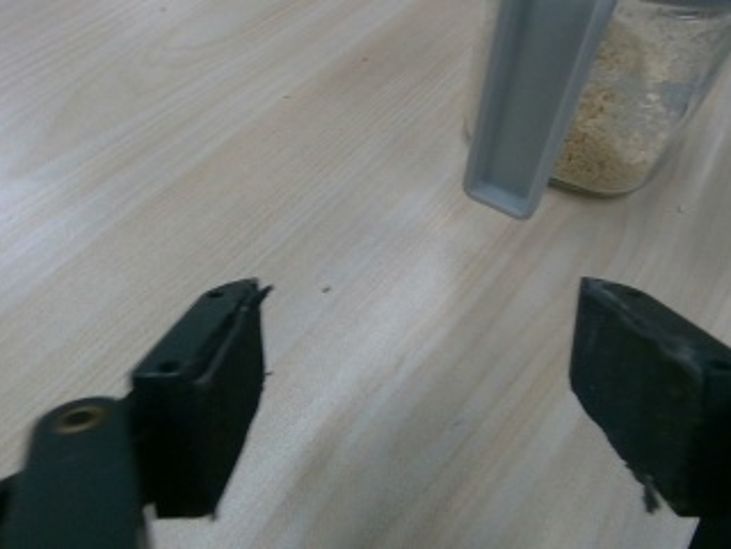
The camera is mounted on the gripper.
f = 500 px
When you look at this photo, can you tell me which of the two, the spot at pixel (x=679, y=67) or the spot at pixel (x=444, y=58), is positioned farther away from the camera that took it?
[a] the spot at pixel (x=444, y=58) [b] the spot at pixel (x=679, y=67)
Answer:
[a] the spot at pixel (x=444, y=58)
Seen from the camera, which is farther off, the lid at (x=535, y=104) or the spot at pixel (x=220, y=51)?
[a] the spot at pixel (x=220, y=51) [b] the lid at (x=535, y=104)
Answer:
[a] the spot at pixel (x=220, y=51)
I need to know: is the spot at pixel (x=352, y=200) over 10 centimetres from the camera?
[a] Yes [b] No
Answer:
[a] Yes
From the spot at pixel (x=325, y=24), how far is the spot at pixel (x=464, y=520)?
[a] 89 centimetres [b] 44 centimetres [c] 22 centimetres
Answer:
[c] 22 centimetres
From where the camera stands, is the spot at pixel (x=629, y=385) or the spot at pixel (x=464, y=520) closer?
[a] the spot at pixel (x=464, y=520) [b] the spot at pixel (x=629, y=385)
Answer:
[b] the spot at pixel (x=629, y=385)
